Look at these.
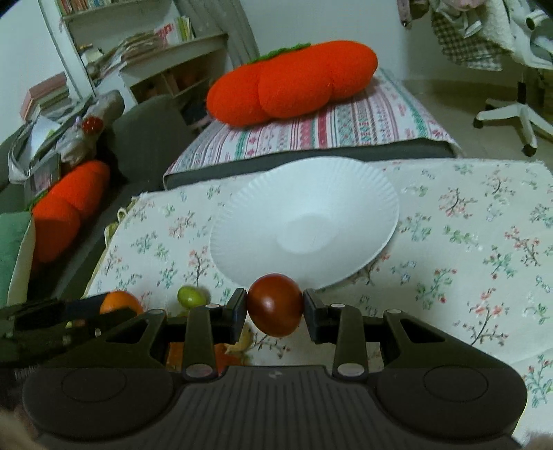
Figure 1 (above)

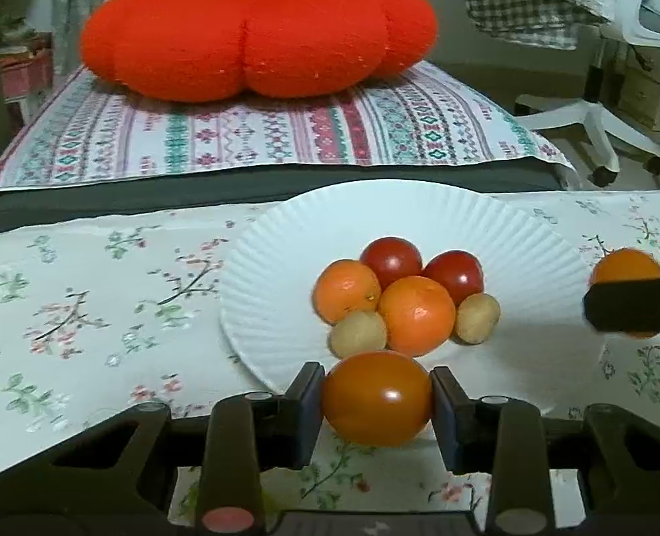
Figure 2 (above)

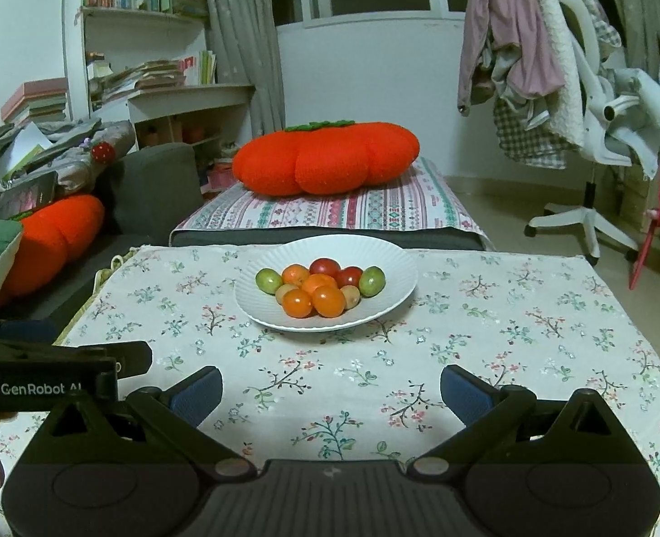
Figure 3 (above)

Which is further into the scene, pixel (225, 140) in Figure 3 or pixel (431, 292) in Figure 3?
Pixel (225, 140) in Figure 3.

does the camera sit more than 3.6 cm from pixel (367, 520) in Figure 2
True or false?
True.

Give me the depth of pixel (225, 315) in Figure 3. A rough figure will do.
40 cm.

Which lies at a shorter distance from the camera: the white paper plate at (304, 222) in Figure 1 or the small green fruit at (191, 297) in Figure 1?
The small green fruit.

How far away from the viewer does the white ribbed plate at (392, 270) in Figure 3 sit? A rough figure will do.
40 cm.

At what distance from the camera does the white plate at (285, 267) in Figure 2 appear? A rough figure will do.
30 cm.

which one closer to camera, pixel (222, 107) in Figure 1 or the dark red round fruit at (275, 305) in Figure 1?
The dark red round fruit at (275, 305) in Figure 1.

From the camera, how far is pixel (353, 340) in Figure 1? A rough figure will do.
7 cm.

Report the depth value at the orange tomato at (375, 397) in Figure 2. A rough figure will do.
14 cm.

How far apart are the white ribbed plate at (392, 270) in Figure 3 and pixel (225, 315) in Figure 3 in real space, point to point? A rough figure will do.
21 cm.

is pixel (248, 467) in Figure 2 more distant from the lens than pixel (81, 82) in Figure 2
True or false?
False.

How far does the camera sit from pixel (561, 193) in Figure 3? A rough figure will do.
166 cm.

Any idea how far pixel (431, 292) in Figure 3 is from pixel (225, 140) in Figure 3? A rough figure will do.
189 cm.

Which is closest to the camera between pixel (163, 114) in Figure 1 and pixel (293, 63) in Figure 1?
Pixel (293, 63) in Figure 1.

